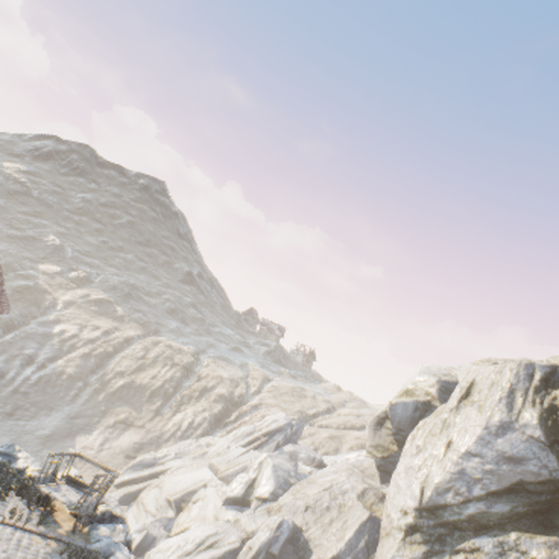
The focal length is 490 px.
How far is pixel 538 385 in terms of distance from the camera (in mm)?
27847

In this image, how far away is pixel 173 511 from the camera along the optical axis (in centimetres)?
3989

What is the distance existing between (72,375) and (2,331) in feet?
31.8

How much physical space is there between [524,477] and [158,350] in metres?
51.9

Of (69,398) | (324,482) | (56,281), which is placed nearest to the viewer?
(324,482)

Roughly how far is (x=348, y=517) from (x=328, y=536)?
1785 millimetres

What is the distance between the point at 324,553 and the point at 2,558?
2304 cm

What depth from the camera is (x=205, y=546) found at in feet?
111

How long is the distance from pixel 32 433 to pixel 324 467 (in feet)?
87.4

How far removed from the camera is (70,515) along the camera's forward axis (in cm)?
1647

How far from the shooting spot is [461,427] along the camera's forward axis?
29.4 meters

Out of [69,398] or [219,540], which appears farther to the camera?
[69,398]

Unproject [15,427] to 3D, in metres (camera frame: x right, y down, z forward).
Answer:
(-23.76, 13.14, 46.28)

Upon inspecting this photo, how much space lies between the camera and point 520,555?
24316 millimetres

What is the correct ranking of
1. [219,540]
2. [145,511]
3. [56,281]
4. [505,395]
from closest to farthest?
[505,395] → [219,540] → [145,511] → [56,281]

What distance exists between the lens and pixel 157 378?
62090 mm

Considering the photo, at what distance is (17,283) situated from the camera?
66755 mm

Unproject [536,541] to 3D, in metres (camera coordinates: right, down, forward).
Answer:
(12.34, 12.37, 24.07)

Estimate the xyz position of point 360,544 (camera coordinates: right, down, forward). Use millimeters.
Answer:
(5022, 15947, 31069)

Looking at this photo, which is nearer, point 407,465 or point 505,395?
point 505,395

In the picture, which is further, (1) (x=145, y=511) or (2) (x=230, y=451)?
(2) (x=230, y=451)

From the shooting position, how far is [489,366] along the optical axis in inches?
1264

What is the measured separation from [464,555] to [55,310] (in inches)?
2306
